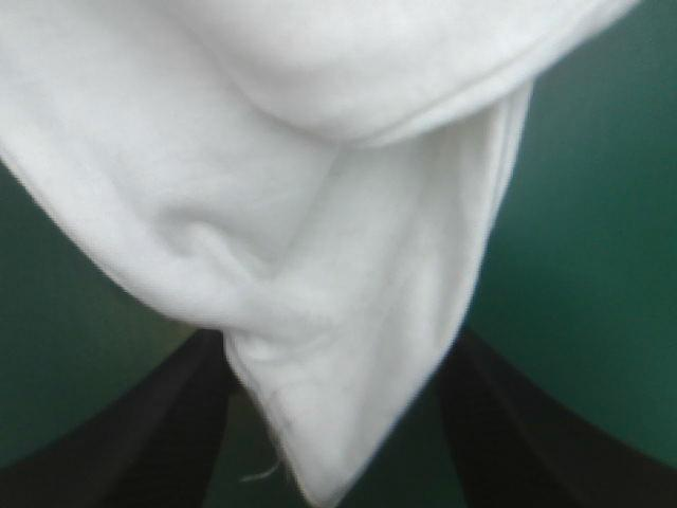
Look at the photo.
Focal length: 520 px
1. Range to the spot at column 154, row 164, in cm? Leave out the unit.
11
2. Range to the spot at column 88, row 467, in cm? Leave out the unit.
7
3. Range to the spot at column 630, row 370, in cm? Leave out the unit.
12
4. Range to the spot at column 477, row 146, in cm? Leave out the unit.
11
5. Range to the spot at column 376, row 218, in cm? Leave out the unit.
11
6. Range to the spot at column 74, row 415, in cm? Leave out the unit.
13
